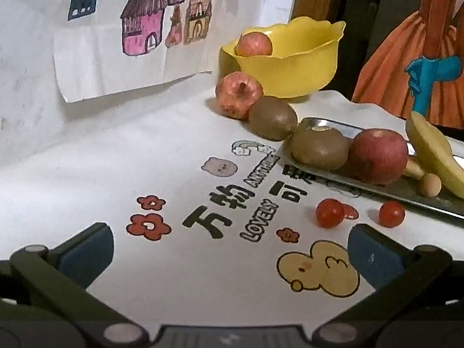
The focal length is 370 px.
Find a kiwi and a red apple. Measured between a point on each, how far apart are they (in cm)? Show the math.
Kiwi: at (272, 119), depth: about 43.6 cm
Red apple: at (240, 90), depth: about 47.7 cm
Gap across the image: about 5.5 cm
Depth gap = 47.7 - 43.6 = 4.1 cm
Total distance = sqrt(gap across the image^2 + depth gap^2) = sqrt(5.5^2 + 4.1^2) = 6.9 cm
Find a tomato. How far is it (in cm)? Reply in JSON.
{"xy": [391, 213], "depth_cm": 30.3}
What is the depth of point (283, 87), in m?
0.597
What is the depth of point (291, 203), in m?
0.320
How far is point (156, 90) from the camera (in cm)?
45.9
